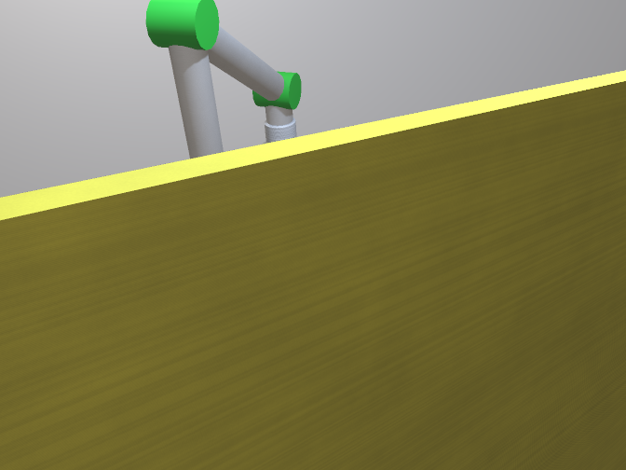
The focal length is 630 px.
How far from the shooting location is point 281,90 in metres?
1.302

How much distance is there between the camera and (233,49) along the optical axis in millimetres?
1055

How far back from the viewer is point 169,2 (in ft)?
2.994

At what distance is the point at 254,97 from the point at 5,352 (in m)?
1.187

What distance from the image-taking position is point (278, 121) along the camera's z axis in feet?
4.458

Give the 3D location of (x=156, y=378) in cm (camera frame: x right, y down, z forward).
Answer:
(-6.1, 5.6, 24.1)

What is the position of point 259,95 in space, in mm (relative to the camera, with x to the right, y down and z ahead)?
(-115, -297, 1329)

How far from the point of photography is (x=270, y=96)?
1.292 meters

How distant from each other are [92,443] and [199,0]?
796mm

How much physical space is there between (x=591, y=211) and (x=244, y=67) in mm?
792

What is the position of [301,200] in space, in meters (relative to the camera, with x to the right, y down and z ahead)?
(-0.005, -0.015, 0.261)

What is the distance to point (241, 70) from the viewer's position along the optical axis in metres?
1.118

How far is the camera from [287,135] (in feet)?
4.511

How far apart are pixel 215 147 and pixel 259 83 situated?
21.9 centimetres

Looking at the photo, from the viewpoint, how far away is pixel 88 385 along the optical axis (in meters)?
0.222

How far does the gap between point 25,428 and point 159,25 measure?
31.90 inches

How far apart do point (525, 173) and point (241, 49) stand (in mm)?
810

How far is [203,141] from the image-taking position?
3.394 feet

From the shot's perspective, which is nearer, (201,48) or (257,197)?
(257,197)
